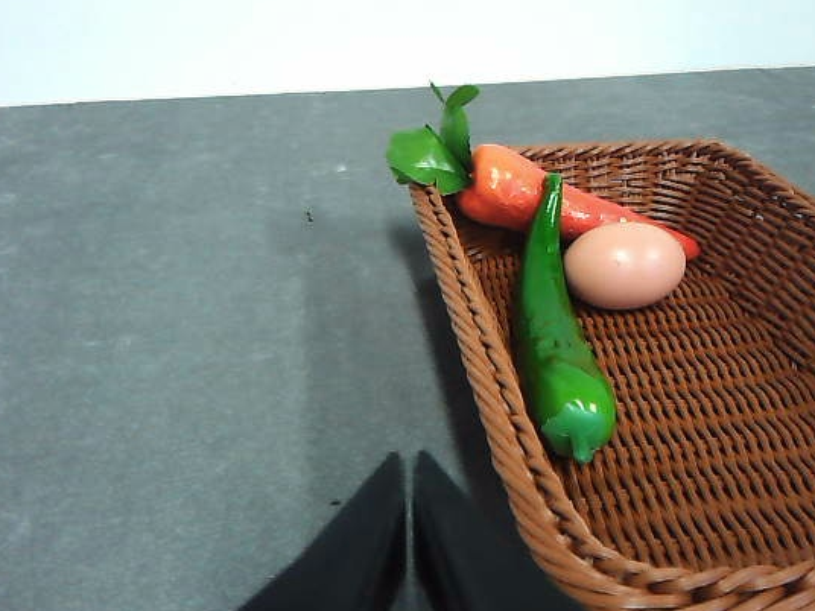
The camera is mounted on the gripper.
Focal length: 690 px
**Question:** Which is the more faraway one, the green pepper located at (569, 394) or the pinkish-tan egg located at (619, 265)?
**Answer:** The pinkish-tan egg

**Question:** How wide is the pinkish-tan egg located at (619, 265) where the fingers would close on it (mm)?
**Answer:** Approximately 58 mm

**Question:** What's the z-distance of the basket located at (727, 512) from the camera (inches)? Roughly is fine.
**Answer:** Approximately 10 in

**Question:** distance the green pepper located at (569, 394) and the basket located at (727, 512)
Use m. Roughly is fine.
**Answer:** Approximately 0.07 m

